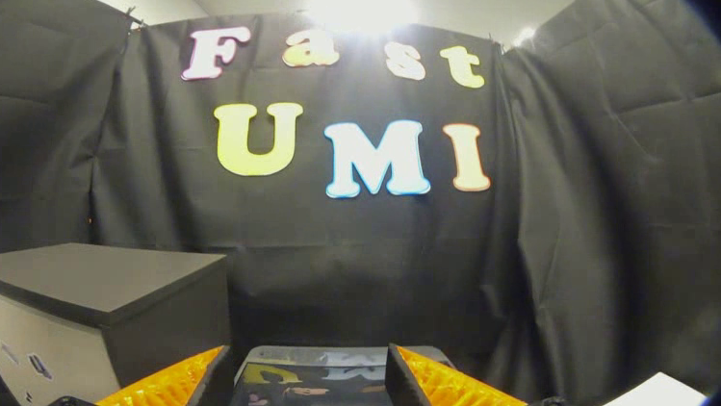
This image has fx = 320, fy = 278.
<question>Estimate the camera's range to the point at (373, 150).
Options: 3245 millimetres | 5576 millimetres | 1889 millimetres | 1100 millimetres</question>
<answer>1100 millimetres</answer>
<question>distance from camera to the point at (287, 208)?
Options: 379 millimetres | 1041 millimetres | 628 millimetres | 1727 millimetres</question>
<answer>1041 millimetres</answer>
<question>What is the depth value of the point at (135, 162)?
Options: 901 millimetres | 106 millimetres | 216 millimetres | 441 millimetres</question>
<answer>901 millimetres</answer>
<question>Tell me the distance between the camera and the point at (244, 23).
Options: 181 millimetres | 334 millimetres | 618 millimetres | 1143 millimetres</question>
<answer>1143 millimetres</answer>
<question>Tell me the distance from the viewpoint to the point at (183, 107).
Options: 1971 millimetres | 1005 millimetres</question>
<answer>1005 millimetres</answer>
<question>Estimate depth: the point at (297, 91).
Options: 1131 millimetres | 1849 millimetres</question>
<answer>1131 millimetres</answer>
